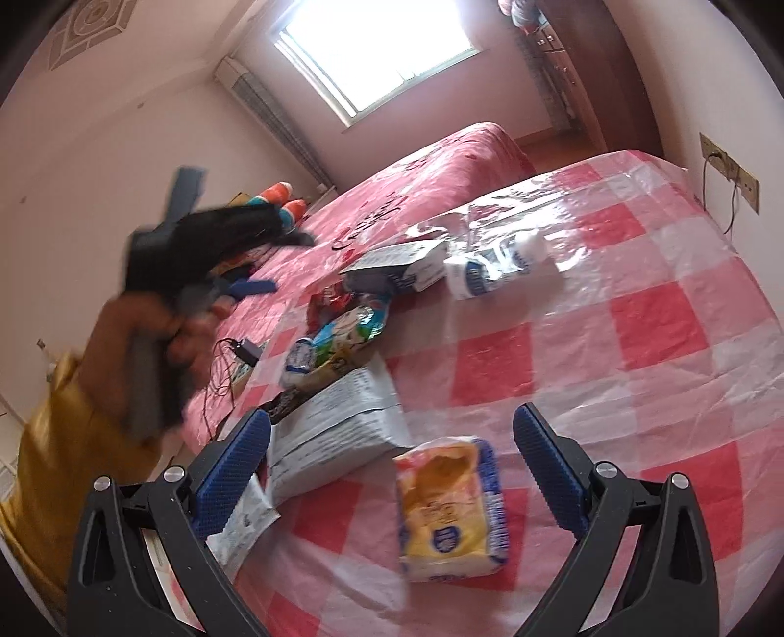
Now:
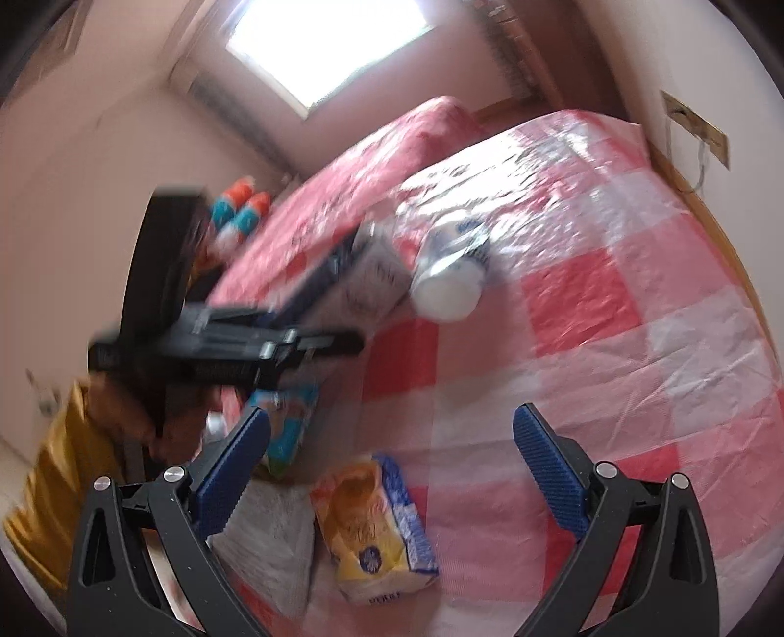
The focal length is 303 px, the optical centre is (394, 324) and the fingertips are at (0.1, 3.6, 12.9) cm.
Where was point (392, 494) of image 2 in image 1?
[485, 481]
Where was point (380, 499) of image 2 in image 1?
[473, 483]
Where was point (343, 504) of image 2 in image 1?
[429, 480]
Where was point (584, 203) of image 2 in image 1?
[656, 240]
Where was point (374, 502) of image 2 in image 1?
[463, 484]
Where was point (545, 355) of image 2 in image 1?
[633, 368]
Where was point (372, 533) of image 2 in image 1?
[455, 514]
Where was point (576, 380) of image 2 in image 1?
[661, 391]
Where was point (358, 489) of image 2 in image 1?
[448, 468]
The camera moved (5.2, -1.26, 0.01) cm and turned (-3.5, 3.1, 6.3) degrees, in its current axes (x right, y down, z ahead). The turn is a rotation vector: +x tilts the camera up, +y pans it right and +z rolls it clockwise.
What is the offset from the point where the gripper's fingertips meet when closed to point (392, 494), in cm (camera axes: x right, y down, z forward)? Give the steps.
Same point in image 1: (485, 481)
Lens distortion: too large to triangulate
Depth by eye ≈ 12.8 cm
Right of the camera ≈ -0.1 cm
Down from the camera ≈ 8.1 cm
Offset = (right, down, depth) − fingertips = (-0.1, 8.1, 12.8) − (0.1, 3.6, 12.9) = (-0.2, 4.5, -0.1) cm
Would the fingertips close on that exact spot? no
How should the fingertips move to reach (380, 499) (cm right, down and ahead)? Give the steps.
Same point in image 1: (473, 483)
Lens distortion: too large to triangulate
Depth by eye ≈ 12.7 cm
Right of the camera ≈ -0.7 cm
Down from the camera ≈ 8.3 cm
Offset = (right, down, depth) − fingertips = (-0.7, 8.3, 12.7) − (0.1, 3.6, 12.9) = (-0.8, 4.7, -0.2) cm
Would the fingertips close on that exact spot? no
